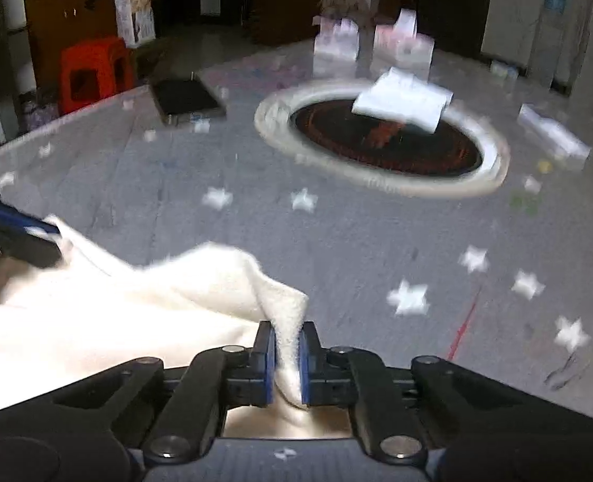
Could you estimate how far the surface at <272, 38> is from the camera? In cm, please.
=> 355.0 centimeters
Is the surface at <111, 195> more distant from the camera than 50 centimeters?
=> no
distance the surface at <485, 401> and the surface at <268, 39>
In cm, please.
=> 405.8 centimeters
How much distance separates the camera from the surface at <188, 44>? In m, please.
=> 3.564 meters
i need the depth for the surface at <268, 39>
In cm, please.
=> 355.8 centimeters
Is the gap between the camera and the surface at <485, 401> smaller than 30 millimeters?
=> no
